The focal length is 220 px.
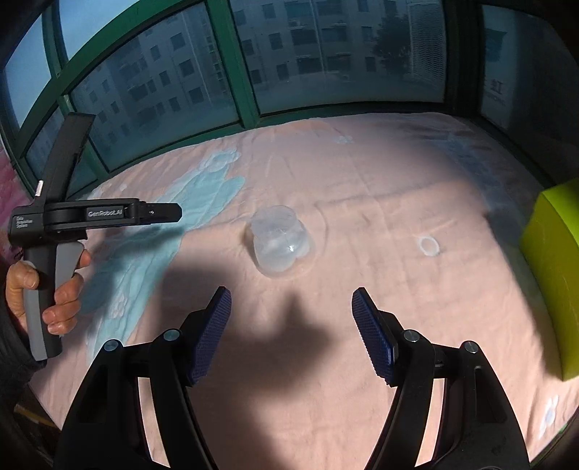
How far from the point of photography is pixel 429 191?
26.2 cm

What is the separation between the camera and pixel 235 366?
168mm

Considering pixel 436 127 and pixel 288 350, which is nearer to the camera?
pixel 288 350

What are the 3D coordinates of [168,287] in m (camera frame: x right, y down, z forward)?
(-0.150, 0.066, 0.238)

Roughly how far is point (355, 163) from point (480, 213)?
21.0 cm

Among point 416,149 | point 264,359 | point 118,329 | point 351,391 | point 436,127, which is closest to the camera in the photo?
point 351,391

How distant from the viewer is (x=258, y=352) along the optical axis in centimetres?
17.4

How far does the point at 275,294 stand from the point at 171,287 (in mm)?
133

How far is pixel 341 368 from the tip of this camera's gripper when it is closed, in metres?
0.09

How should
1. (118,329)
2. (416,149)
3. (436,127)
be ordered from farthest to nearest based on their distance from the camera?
1. (436,127)
2. (416,149)
3. (118,329)

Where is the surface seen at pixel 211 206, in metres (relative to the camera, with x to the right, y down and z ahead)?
(-0.123, -0.042, 0.329)

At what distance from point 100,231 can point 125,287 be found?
0.24 meters

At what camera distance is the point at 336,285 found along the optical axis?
0.20 meters

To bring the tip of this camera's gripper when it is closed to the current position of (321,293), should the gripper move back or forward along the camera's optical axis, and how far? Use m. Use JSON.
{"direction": "forward", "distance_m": 0.074}

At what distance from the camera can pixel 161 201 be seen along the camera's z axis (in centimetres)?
38.0

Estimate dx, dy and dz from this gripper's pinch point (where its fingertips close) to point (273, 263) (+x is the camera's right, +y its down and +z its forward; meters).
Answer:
(-0.020, -0.005, 0.107)

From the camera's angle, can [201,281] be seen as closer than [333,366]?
No

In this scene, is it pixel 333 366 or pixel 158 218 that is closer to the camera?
pixel 333 366

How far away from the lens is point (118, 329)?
0.675ft

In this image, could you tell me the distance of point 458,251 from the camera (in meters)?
0.20

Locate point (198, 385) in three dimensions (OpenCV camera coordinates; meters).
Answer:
(-0.085, 0.139, 0.156)

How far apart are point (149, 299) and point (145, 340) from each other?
55 millimetres

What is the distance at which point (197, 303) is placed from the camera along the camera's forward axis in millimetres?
219

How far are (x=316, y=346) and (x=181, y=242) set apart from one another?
0.742ft

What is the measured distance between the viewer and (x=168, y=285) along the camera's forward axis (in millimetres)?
241

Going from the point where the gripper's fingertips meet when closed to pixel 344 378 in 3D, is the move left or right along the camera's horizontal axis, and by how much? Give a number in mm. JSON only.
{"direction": "right", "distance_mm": 41}

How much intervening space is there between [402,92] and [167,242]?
0.66 metres
